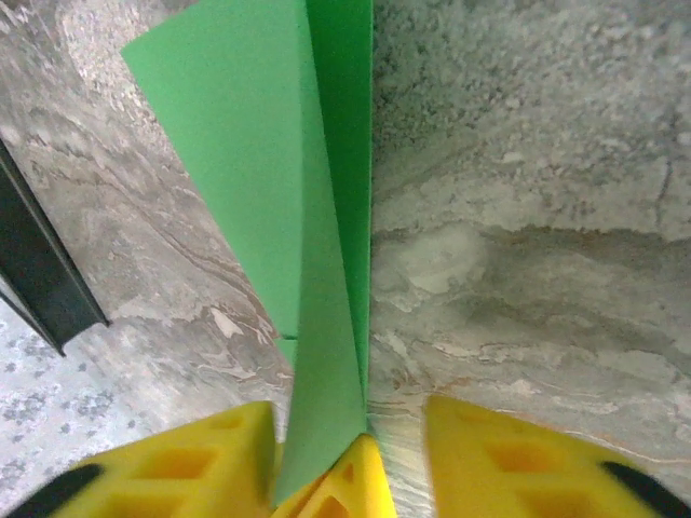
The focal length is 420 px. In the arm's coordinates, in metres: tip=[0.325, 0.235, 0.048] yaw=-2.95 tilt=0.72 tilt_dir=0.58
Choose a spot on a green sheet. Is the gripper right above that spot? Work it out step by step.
Green sheet: pixel (224, 72)
Spot straight below the gripper: (427, 330)
Offset right in the picture ≈ -0.059 m
Offset up in the picture ≈ 0.057 m
Picture right, in the arm's axes = (cos(yaw), sin(yaw)) = (cos(-2.95), sin(-2.95)) = (-0.982, -0.190)
Picture up, in the arm's axes = (-sin(yaw), cos(yaw)) = (0.190, -0.982)
Move = offset right * picture right + offset up * picture up = -0.059 * (-0.982, -0.190) + 0.057 * (0.190, -0.982) = (0.069, -0.045) m
Goal = tip + move = (0.325, 0.235) + (0.069, -0.045) = (0.394, 0.190) m
Distance to move = sqrt(0.069^2 + (-0.045)^2) = 0.082 m
Lined up (within 0.02 m)? 0.082 >= 0.02, so no
